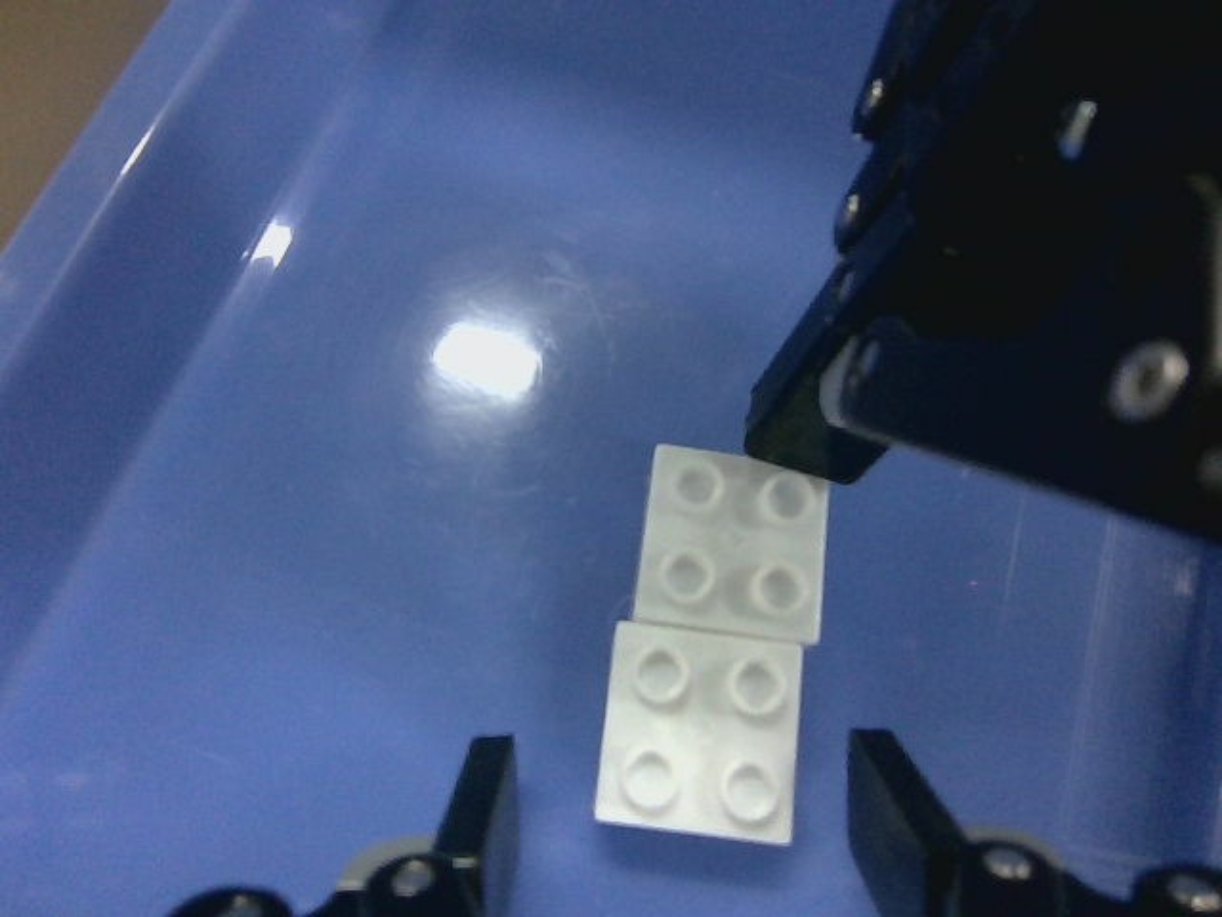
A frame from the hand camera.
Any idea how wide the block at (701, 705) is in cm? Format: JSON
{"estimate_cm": 3.1}
